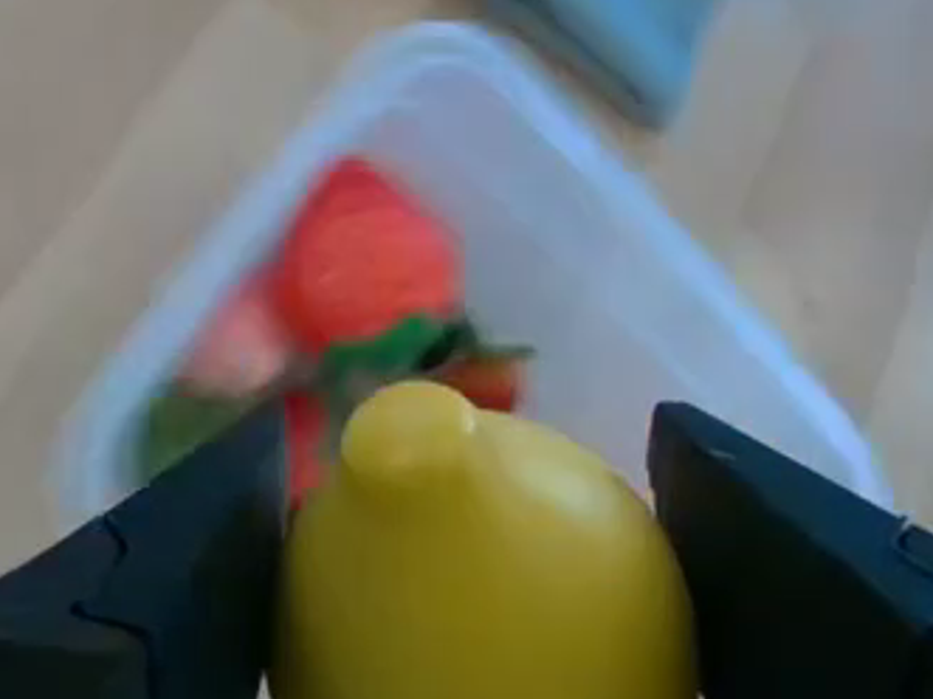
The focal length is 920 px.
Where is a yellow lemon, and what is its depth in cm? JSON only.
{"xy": [483, 635], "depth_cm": 7.6}
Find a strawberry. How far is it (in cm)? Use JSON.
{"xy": [365, 271], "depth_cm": 21.3}
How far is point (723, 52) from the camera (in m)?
0.334
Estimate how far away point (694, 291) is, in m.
0.256
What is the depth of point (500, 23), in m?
0.288
